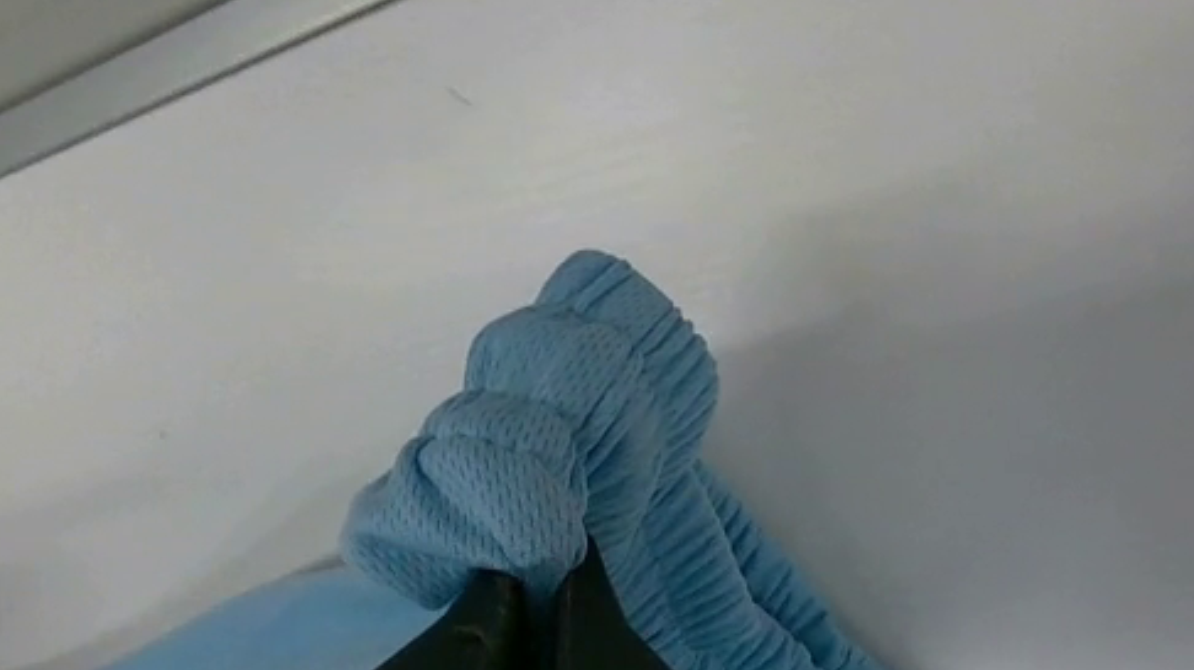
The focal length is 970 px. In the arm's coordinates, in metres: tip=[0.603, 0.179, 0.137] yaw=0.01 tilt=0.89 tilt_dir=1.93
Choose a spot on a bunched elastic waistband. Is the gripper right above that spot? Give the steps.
Bunched elastic waistband: at (554, 442)
Where the gripper would land: (666, 510)
Offset right in the picture ≈ 0.003 m
Offset up in the picture ≈ 0.018 m
Picture right, in the arm's axes = (cos(yaw), sin(yaw)) = (cos(0.01), sin(0.01)) = (1.000, 0.010)
Picture up, in the arm's axes = (-sin(yaw), cos(yaw)) = (-0.010, 1.000)
Move = offset right × picture right + offset up × picture up = 0.003 × (1.000, 0.010) + 0.018 × (-0.010, 1.000) = (0.003, 0.018) m
New position = tip + move = (0.603, 0.179) + (0.003, 0.018) = (0.606, 0.197) m
Distance to move = √(0.003² + 0.018²) = 0.018 m
Lined up (within 0.02 m)? 0.018 < 0.02, so yes
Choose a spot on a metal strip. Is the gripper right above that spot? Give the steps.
Metal strip: at (273, 11)
Where the gripper would land: (666, 510)
Offset right in the picture ≈ -0.144 m
Offset up in the picture ≈ 0.139 m
Picture right, in the arm's axes = (cos(yaw), sin(yaw)) = (cos(0.01), sin(0.01)) = (1.000, 0.010)
Picture up, in the arm's axes = (-sin(yaw), cos(yaw)) = (-0.010, 1.000)
Move = offset right × picture right + offset up × picture up = -0.144 × (1.000, 0.010) + 0.139 × (-0.010, 1.000) = (-0.145, 0.138) m
New position = tip + move = (0.603, 0.179) + (-0.145, 0.138) = (0.458, 0.317) m
Distance to move = √((-0.145)² + 0.138²) = 0.200 m
Lined up (within 0.02 m)? 0.200 ≥ 0.02, so no
